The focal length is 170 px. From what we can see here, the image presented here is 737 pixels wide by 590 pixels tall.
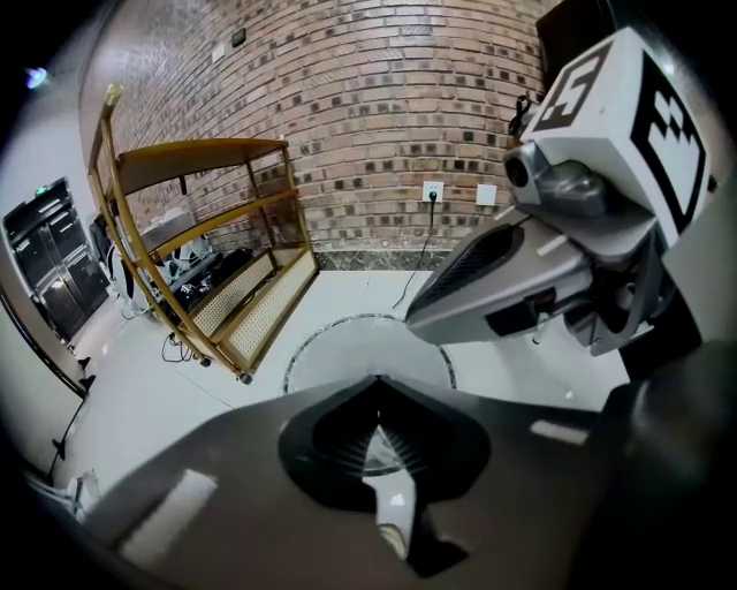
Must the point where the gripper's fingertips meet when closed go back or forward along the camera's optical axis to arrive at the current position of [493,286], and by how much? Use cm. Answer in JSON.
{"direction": "back", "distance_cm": 4.0}

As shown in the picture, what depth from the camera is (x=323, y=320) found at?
66.0 centimetres

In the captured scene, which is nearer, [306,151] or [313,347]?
[313,347]

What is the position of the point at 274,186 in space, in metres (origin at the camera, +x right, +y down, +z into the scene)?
(-0.492, -0.527, 0.722)

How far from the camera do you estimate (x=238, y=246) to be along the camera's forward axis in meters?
0.973

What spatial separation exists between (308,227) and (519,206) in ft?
3.002

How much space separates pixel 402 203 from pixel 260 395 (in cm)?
89.0

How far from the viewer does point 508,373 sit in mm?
404

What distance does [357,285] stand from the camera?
2.719 feet

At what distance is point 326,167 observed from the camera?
0.654m

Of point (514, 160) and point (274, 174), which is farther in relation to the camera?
point (274, 174)

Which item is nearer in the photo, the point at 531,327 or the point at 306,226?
the point at 531,327

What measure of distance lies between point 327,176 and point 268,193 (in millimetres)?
340

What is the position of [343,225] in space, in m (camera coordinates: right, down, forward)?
(-0.145, -0.325, 0.814)

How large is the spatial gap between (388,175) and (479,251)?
2.338ft

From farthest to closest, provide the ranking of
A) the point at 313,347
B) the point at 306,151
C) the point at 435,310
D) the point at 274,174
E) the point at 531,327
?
the point at 274,174
the point at 306,151
the point at 313,347
the point at 435,310
the point at 531,327

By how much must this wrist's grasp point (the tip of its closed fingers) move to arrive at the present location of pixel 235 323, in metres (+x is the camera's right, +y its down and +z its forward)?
(-0.401, 0.037, 0.307)

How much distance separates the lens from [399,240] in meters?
0.821

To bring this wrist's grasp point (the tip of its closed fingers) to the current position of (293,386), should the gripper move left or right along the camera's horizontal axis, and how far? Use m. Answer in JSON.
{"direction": "left", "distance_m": 0.119}

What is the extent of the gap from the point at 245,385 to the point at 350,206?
2.681 feet

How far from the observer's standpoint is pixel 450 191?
2.119 feet

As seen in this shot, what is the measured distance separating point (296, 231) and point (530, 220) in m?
0.975

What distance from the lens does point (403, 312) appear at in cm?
65.5

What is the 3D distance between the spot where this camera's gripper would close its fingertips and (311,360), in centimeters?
19.0

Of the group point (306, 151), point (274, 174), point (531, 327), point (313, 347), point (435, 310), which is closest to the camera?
point (531, 327)

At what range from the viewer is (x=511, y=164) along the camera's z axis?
0.072 meters

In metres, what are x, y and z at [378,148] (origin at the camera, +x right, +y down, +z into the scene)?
(0.020, -0.580, 0.585)
